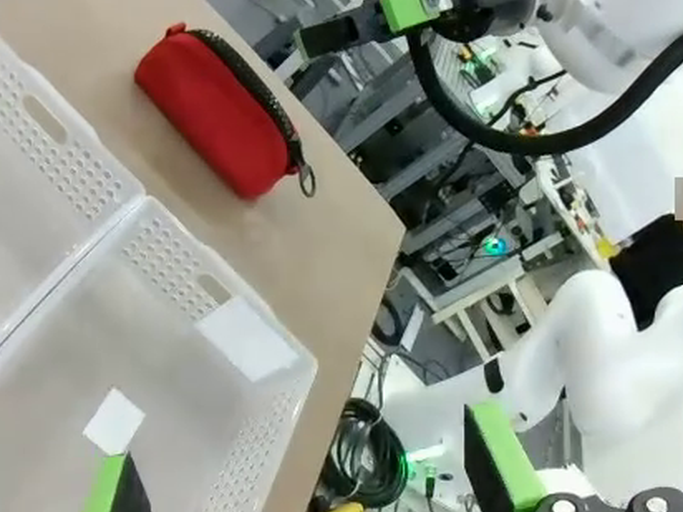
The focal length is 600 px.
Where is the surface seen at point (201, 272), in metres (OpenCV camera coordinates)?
(-0.119, 0.014, 0.503)

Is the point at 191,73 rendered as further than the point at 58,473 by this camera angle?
Yes

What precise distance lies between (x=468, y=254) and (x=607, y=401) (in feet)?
7.113

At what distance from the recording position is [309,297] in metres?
0.697

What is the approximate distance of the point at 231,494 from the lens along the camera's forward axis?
0.435 metres

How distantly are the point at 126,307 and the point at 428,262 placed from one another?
252.7 centimetres

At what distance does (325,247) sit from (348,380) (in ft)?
0.594

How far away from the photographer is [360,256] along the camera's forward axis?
829mm

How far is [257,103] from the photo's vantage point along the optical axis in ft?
2.104

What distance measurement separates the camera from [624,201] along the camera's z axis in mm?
2322

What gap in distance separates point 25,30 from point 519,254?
2.466 metres

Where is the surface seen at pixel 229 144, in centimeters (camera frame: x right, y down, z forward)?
(-12.3, -12.4, 65.1)

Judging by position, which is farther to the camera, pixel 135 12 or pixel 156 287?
pixel 135 12

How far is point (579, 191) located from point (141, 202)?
2250 millimetres

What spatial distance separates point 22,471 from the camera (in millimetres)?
352

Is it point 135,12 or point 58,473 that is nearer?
point 58,473

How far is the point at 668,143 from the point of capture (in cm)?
356.4

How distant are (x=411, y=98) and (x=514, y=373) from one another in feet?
5.718

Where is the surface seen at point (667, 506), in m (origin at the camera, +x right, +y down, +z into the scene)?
(0.058, 0.043, 0.088)

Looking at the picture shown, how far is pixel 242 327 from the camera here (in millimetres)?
525

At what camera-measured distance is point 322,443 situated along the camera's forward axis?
593 mm

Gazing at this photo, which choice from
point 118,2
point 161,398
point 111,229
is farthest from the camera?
point 118,2

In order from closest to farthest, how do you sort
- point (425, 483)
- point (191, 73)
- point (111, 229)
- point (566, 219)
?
point (111, 229) → point (191, 73) → point (425, 483) → point (566, 219)
